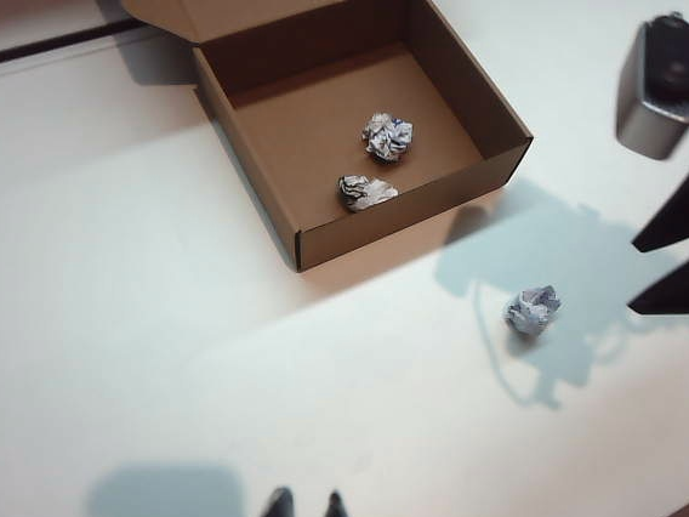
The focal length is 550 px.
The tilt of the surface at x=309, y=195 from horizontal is 1°.
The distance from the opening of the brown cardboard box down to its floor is 6cm.
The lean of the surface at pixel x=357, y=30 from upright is 4°.
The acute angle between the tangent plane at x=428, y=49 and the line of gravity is 2°.
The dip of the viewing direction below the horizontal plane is 64°.
